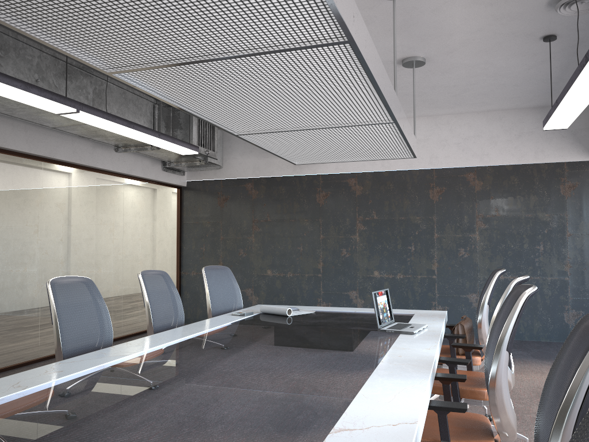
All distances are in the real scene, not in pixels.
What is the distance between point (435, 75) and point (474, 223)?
102 inches

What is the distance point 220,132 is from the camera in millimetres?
8336

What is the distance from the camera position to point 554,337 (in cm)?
718

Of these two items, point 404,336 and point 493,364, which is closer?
point 493,364

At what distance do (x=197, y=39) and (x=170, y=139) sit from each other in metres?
3.21

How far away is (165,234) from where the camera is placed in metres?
8.69

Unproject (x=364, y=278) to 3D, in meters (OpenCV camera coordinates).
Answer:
(1.10, 0.90, 8.06)

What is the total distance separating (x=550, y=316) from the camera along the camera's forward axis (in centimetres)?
721

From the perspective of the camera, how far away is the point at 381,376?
7.80 ft

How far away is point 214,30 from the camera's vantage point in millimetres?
2267

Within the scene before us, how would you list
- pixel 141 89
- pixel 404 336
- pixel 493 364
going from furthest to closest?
pixel 404 336
pixel 141 89
pixel 493 364

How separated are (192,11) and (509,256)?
6.54 metres

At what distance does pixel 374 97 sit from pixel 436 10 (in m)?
1.58

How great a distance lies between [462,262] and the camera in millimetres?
7612

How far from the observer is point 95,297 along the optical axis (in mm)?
3466

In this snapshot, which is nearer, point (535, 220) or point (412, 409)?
point (412, 409)

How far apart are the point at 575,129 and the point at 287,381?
666 cm

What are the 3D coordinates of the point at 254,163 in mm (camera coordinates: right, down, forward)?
(-685, -981, 8746)

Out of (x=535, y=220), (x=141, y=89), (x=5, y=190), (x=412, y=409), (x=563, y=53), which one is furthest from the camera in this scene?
(x=535, y=220)

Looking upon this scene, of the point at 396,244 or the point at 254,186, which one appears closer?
the point at 396,244

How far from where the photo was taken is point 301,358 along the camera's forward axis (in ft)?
9.13

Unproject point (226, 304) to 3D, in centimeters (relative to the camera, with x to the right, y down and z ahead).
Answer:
(-68, 84, 511)

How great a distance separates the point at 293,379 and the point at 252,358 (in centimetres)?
49
